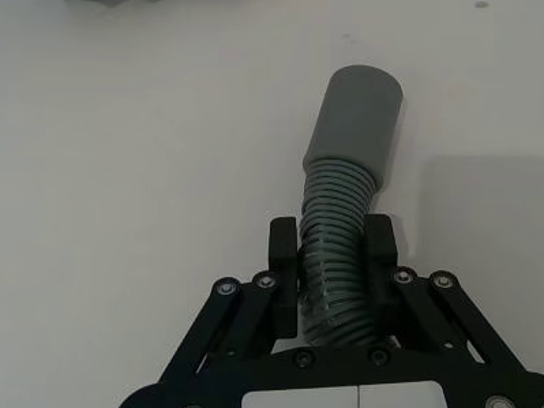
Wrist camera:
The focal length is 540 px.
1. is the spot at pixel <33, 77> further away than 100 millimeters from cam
Yes.
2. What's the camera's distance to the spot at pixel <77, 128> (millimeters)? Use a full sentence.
In camera coordinates, the spot at pixel <77, 128> has a depth of 228 millimeters.
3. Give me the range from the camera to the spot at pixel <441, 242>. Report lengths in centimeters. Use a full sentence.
The spot at pixel <441, 242> has a depth from the camera of 17 centimeters.
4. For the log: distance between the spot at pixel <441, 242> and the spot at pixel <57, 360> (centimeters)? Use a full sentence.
A straight line from the spot at pixel <441, 242> to the spot at pixel <57, 360> would be 13 centimeters long.
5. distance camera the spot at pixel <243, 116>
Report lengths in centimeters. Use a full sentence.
The z-distance from the camera to the spot at pixel <243, 116> is 21 centimeters.
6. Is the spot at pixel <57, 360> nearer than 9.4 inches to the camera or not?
Yes.
